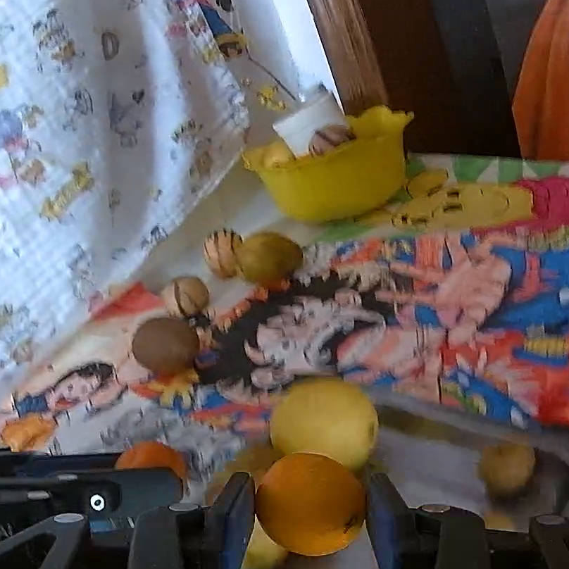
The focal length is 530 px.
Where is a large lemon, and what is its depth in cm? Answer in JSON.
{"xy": [325, 424], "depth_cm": 27.7}
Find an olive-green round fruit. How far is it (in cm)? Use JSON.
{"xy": [270, 257], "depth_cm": 52.0}
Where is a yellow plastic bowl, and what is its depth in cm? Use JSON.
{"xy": [339, 178], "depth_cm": 56.2}
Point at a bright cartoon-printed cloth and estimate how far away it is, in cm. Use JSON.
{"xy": [480, 312], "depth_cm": 38.5}
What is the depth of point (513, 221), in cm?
50.0
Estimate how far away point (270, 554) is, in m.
0.244
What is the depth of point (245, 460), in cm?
27.1
